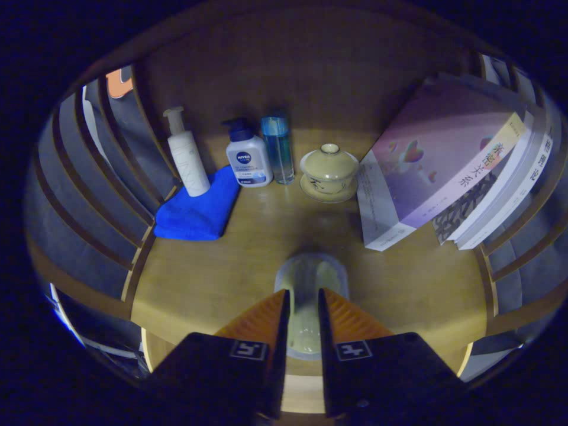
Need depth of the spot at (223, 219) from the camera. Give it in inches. Its depth is about 10.5 in.
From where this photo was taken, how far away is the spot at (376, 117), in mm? The depth is 212 mm.
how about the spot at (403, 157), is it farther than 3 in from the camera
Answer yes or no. yes
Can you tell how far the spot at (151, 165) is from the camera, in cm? 26.7 cm from the camera.
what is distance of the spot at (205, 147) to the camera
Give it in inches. 11.6 in or so.
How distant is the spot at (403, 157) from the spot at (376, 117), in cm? Looks like 8.9 cm.
